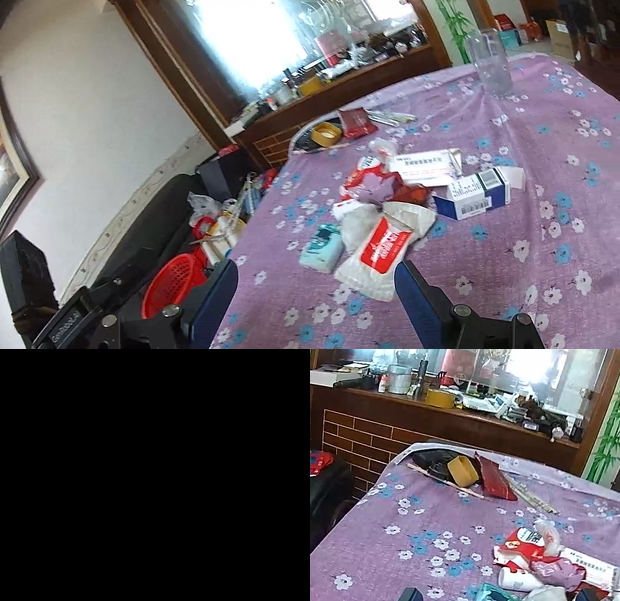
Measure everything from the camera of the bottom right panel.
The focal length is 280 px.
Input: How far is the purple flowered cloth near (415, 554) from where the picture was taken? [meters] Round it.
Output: 0.39 m
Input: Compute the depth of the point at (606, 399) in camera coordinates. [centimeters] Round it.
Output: 92 cm
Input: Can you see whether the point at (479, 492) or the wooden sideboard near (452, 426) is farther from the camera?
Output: the wooden sideboard near (452, 426)
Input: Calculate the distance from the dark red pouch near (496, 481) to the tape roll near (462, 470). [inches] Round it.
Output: 4 in
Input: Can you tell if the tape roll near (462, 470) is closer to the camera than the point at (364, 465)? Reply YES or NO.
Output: YES
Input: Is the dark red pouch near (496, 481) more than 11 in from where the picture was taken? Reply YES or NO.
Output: YES
